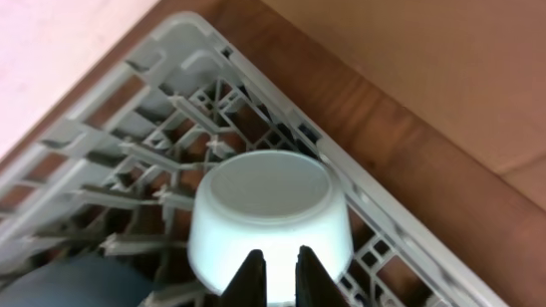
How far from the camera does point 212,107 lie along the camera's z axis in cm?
33.5

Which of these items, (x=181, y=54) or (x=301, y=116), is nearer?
(x=301, y=116)

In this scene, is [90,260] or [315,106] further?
[315,106]

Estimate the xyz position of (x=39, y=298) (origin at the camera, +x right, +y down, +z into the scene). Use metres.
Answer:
(-0.162, 0.101, 0.222)

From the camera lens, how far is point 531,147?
21.0 cm

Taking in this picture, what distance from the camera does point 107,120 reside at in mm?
303

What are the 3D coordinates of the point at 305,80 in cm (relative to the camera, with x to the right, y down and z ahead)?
(3.3, -7.4, 33.0)

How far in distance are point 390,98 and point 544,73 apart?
14.8 cm

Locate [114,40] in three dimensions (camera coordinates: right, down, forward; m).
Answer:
(-0.195, -0.138, 0.396)

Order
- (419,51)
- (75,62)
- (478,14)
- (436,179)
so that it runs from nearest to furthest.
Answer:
(478,14) < (419,51) < (436,179) < (75,62)

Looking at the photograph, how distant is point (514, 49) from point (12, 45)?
41.7 centimetres

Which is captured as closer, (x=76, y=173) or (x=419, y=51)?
(x=419, y=51)

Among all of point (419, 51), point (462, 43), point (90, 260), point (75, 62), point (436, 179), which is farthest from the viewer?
point (75, 62)

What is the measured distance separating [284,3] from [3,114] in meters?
0.333

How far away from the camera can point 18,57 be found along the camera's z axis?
33.2 cm

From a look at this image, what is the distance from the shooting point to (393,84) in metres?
0.282

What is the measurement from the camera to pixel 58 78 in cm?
37.7

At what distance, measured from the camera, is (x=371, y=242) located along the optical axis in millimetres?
262

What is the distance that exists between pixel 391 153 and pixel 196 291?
0.208 metres

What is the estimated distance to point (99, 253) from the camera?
314 millimetres

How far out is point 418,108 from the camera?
282 millimetres

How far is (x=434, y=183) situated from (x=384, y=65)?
110 mm

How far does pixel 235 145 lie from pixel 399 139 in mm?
154
